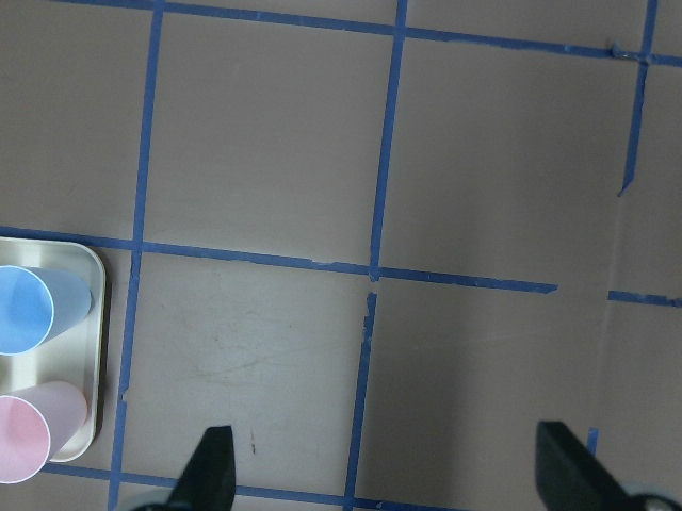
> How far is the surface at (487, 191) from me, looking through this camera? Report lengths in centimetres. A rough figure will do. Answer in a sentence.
The surface at (487, 191) sits about 49 cm away.
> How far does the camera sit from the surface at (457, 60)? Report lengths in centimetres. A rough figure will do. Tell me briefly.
Estimated at 49 cm.
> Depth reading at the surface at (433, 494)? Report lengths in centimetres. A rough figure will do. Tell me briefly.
Looks like 51 cm.
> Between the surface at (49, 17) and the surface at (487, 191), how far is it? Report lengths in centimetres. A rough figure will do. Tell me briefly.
Approximately 47 cm.
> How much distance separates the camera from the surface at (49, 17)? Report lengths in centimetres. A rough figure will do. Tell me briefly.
49 cm or so.
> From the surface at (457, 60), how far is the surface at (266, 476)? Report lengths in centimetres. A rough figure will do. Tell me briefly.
Approximately 46 cm.
